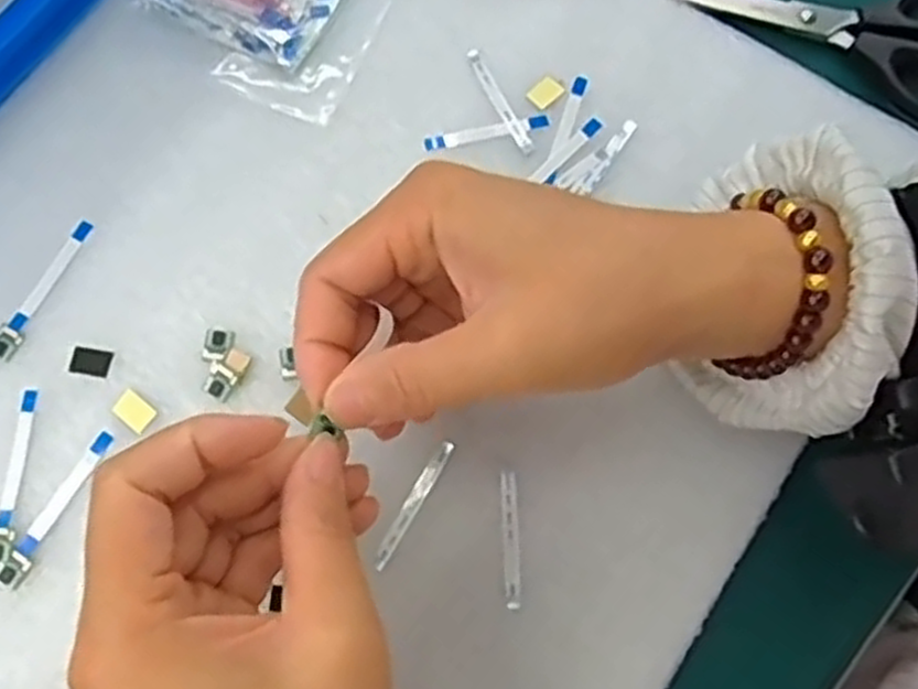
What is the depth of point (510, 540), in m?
0.293
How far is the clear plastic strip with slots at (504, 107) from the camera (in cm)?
34.1
